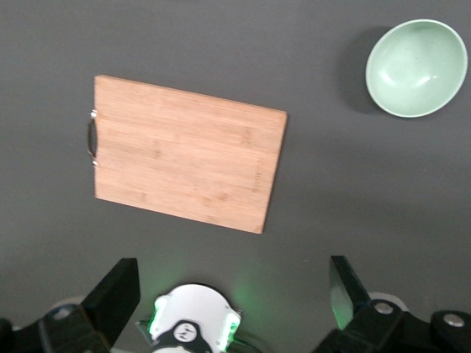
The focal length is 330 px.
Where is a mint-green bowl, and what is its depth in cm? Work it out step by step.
Pixel: (416, 67)
Opposite edges: (384, 35), (448, 100)
Size in pixels = √((448 - 384)² + (100 - 35)²) = 91 px
Actual size ≈ 13.4 cm
Distance from the camera = focal length · actual size / size in pixels = 330 · 13.4 / 91 = 48.6 cm
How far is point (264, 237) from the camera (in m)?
0.635
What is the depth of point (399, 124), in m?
0.537
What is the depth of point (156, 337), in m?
0.618
